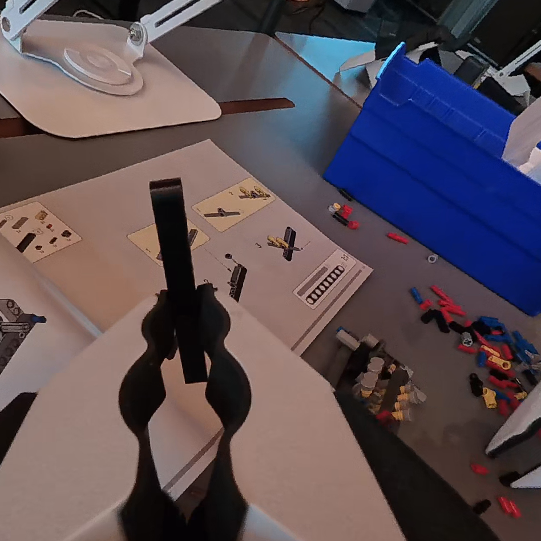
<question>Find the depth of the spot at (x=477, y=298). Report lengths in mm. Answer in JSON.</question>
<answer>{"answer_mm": 502}</answer>
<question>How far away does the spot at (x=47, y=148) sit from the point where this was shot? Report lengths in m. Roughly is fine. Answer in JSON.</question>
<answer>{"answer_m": 0.33}</answer>
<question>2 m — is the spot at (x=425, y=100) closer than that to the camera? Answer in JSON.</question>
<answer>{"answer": true}</answer>
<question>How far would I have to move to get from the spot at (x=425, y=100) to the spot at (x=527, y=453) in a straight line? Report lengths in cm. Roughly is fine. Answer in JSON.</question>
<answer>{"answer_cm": 44}</answer>
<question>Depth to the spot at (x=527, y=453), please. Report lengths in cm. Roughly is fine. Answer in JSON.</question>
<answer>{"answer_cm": 36}</answer>
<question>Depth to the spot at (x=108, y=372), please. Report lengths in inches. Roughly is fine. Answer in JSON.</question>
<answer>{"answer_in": 4}</answer>
